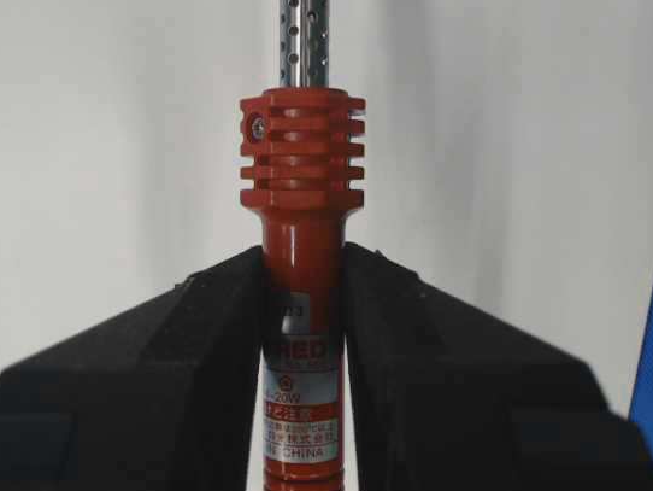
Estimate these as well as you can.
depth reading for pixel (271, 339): 6 inches
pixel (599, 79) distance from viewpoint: 9 inches
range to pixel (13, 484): 3 inches
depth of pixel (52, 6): 8 inches
